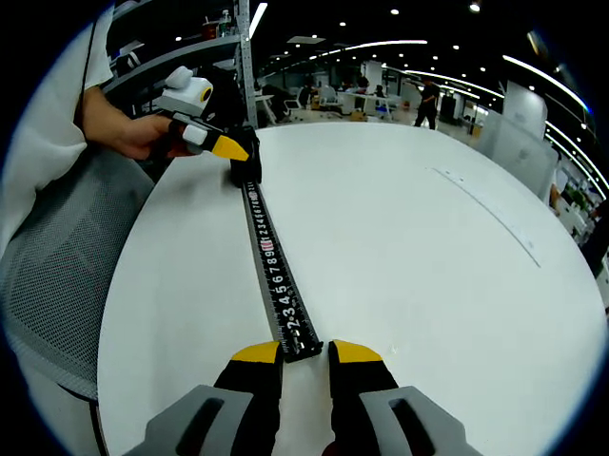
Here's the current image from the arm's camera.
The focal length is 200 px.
What's the distance to pixel (x=420, y=253) from the camera position (millimetres)? Use a full sentence. Pixel (x=420, y=253) appears at a camera distance of 172mm.
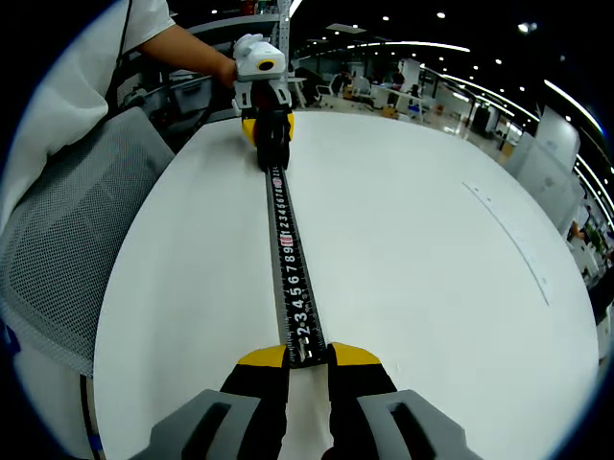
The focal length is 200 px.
What's the distance to pixel (x=383, y=222) from the camera position (millimetres)? Use a full sentence. Pixel (x=383, y=222) appears at a camera distance of 212mm.
